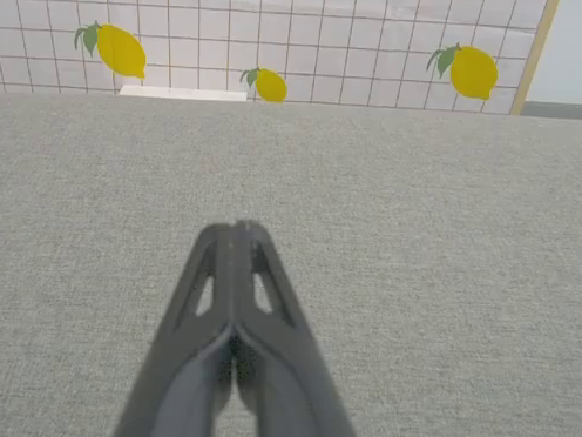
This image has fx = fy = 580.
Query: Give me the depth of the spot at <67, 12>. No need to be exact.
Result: 36 inches.
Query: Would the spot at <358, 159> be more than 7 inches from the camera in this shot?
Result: Yep.
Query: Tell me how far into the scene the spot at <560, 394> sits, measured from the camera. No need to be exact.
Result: 10 inches.
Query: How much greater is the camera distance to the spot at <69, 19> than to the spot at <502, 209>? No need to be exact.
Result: 21 inches.
